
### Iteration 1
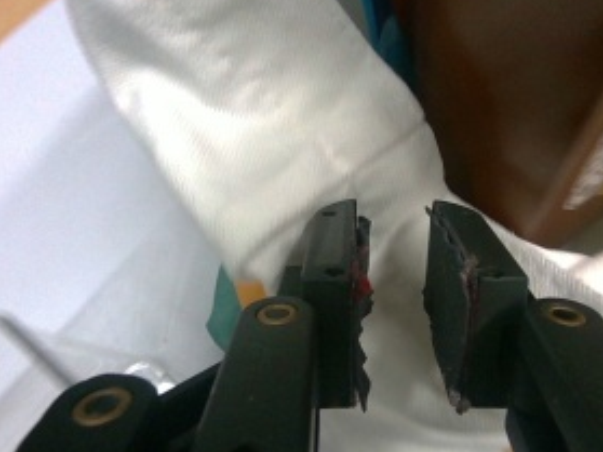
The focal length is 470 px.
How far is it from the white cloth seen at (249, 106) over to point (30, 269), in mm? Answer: 163 mm
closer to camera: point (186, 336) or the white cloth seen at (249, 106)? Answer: the white cloth seen at (249, 106)
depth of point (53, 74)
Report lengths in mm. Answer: 254 mm

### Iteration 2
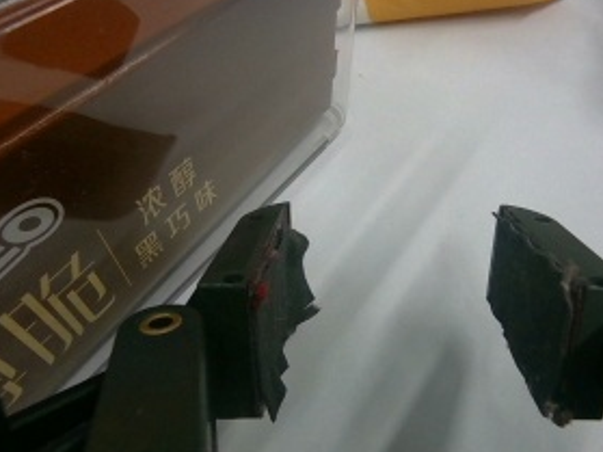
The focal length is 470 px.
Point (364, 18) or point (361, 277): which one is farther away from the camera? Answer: point (364, 18)
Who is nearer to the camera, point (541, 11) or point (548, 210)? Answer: point (548, 210)

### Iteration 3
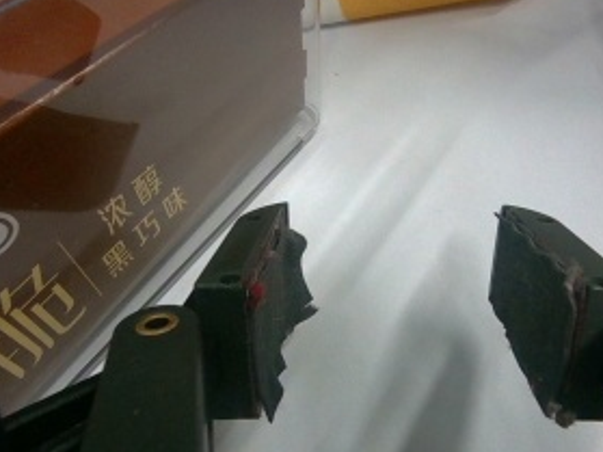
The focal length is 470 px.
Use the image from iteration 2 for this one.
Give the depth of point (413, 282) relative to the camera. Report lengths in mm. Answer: 126 mm
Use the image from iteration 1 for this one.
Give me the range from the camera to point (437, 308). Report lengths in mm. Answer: 90 mm

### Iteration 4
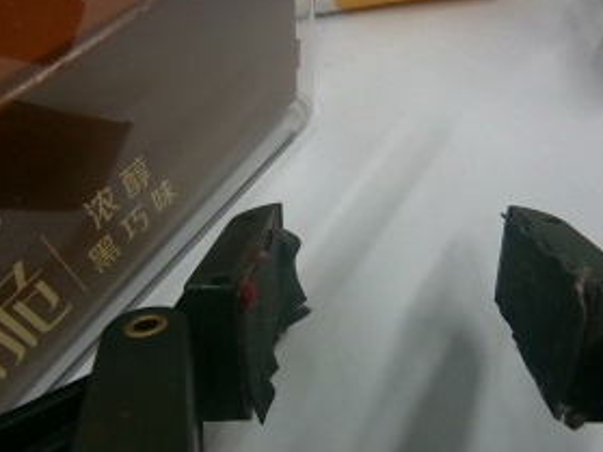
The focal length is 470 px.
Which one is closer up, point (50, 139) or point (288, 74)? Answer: point (50, 139)
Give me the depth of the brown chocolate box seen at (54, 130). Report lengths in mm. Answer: 80 mm
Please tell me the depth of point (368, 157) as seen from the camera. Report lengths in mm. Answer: 147 mm
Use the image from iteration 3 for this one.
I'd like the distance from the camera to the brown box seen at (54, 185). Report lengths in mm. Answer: 85 mm
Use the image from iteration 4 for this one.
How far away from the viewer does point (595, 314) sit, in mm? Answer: 58 mm
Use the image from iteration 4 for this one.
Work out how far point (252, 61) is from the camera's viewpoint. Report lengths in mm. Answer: 118 mm
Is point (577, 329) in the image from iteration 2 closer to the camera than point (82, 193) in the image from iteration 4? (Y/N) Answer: Y
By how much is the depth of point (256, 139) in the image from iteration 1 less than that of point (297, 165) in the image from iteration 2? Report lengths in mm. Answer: 51 mm
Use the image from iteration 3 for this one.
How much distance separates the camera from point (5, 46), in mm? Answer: 69 mm
